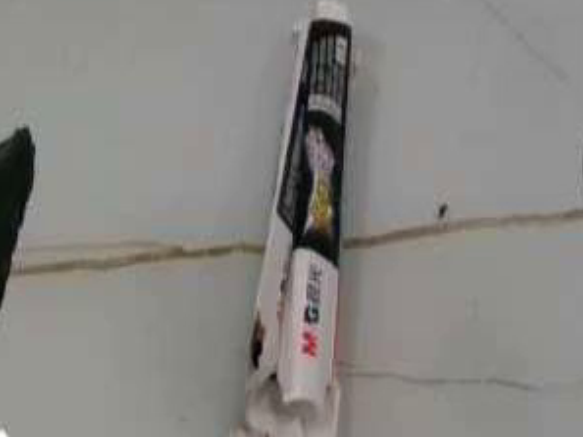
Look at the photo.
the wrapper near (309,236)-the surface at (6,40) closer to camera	The wrapper near (309,236)
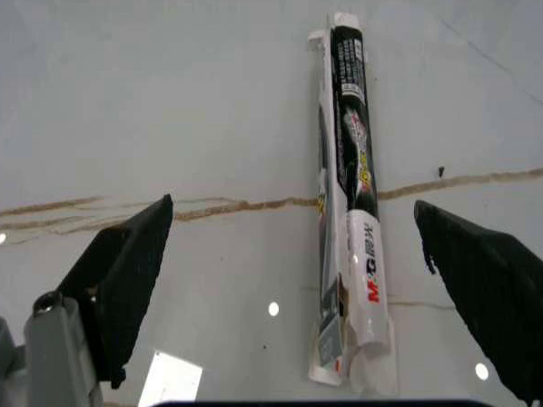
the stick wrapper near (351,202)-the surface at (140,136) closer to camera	The stick wrapper near (351,202)
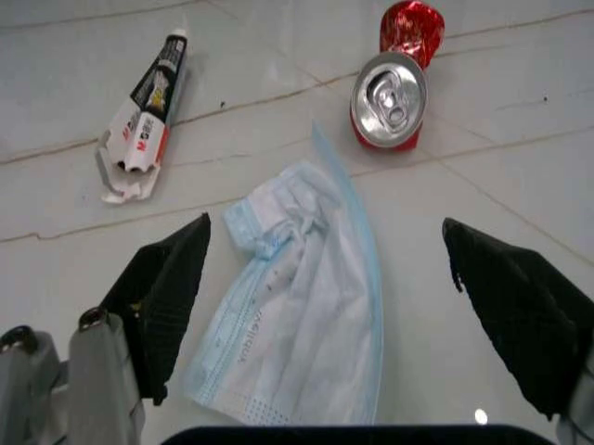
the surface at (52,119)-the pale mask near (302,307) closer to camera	The pale mask near (302,307)
